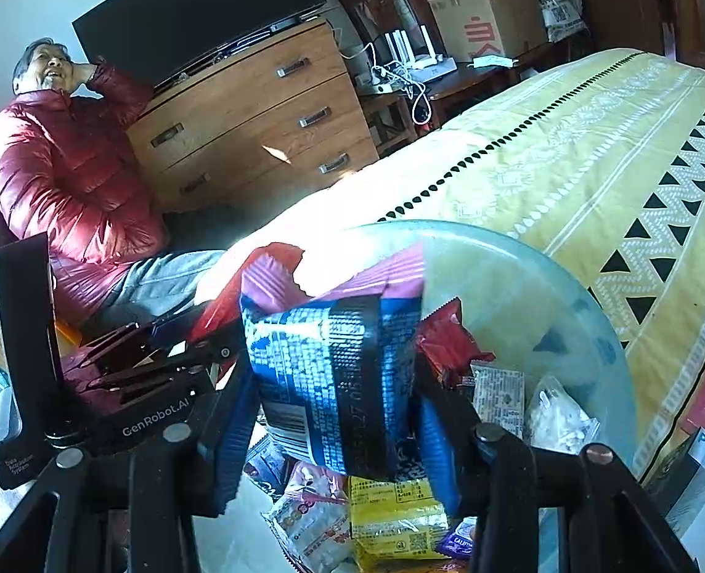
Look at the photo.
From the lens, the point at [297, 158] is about 1.170 m away.
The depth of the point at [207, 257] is 0.755 m.
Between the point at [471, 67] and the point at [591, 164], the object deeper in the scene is the point at [471, 67].
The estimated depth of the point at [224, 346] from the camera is 0.182 m.
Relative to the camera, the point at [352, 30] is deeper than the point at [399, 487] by 1.085 m.
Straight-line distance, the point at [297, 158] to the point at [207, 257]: 0.562 m.
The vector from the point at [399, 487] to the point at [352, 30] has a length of 1.620 m.
